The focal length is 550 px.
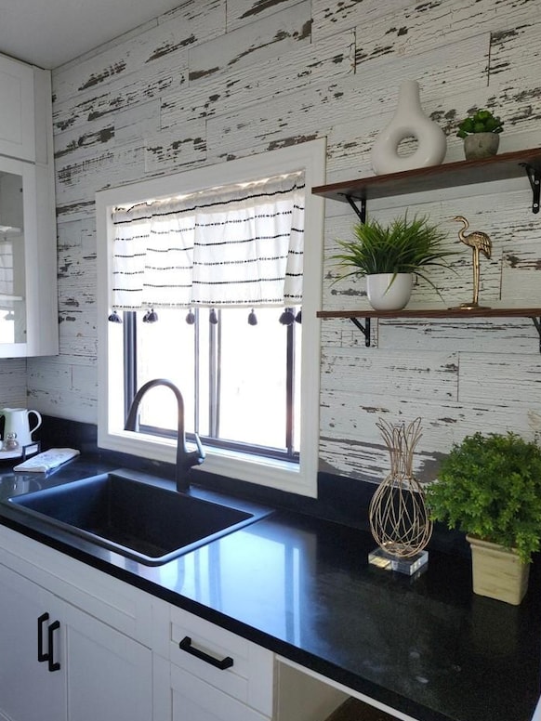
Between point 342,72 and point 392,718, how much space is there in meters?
1.76

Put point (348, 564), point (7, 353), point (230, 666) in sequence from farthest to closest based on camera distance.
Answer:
point (7, 353) > point (348, 564) > point (230, 666)

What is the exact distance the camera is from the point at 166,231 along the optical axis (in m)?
2.20

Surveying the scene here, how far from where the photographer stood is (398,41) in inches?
61.4

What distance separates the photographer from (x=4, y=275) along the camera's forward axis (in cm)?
242

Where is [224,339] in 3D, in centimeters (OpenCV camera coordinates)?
(-19, -8, 223)

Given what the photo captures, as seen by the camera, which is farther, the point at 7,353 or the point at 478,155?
the point at 7,353

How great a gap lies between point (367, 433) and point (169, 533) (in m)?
0.84

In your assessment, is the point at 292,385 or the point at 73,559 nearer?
the point at 73,559

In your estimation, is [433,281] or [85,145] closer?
[433,281]

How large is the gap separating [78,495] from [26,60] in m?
1.92

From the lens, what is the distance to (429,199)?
1516 mm

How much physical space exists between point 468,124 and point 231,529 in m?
1.25

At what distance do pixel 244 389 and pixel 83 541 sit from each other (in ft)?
2.81

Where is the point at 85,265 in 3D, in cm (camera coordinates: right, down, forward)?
(-83, -43, 248)

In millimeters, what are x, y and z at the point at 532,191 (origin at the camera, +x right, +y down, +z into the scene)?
(634, -409, 1355)

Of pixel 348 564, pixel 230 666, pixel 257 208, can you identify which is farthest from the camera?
pixel 257 208

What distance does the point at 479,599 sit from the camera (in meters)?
1.25

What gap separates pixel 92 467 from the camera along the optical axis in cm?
231

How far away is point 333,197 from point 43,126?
167 cm

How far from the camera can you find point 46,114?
2.54m

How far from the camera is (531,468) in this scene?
3.97 ft

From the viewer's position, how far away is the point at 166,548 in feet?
6.54
